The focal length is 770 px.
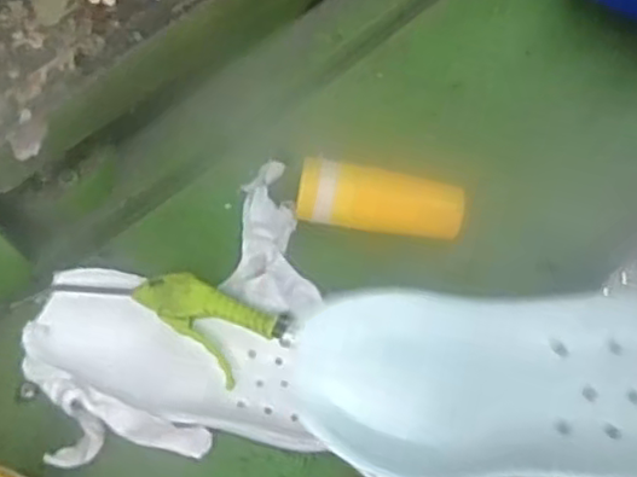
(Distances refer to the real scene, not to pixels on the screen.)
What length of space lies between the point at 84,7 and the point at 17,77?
0.195ft

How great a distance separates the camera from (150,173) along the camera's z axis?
28.87 inches

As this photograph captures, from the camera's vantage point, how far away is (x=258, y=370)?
68.2 centimetres

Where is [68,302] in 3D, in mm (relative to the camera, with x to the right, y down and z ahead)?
(-226, 57, 690)

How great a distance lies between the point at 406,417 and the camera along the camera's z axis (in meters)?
0.532

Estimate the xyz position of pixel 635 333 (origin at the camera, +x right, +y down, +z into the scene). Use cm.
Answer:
(19.1, 5.7, 48.0)

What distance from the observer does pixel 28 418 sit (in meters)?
0.705

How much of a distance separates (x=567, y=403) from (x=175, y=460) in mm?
351

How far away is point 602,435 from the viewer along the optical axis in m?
0.468

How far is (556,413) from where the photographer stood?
485mm

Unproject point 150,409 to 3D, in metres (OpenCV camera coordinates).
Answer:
(-0.141, 0.142, 0.647)

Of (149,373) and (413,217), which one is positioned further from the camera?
(413,217)

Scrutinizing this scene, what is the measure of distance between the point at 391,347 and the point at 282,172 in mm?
277

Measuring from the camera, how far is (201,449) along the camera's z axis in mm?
672

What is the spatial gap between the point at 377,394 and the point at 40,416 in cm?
33.9

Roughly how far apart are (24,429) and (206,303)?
208 millimetres

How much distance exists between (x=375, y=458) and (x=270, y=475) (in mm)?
182

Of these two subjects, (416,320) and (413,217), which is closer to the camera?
(416,320)

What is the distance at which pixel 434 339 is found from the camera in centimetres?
54.0

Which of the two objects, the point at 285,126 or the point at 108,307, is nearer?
the point at 108,307

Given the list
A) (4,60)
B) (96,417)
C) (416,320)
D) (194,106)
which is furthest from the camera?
(194,106)

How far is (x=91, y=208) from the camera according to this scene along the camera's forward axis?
708 mm

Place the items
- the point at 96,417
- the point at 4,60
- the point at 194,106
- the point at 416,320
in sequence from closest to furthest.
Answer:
the point at 4,60, the point at 416,320, the point at 96,417, the point at 194,106
